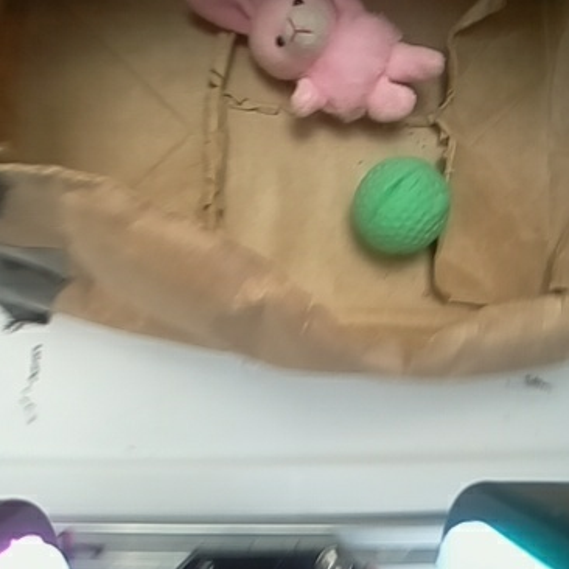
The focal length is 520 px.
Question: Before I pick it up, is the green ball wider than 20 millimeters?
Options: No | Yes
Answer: Yes

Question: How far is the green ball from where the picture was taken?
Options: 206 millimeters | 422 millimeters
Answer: 206 millimeters

